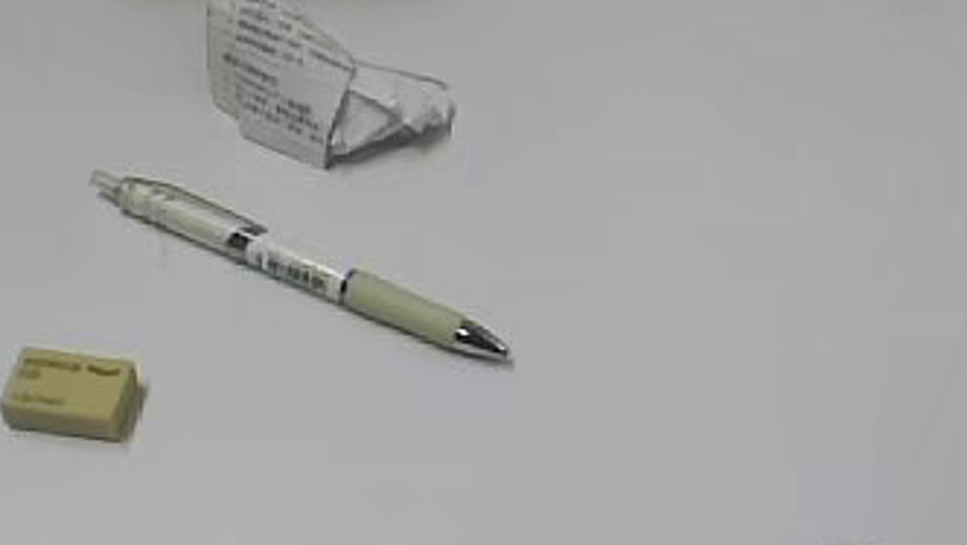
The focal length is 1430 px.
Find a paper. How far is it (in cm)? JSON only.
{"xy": [292, 85], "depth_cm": 45.9}
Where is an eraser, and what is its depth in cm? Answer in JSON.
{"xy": [65, 391], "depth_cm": 39.6}
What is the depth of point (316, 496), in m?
0.39
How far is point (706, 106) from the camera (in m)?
0.50
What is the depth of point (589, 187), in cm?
47.1
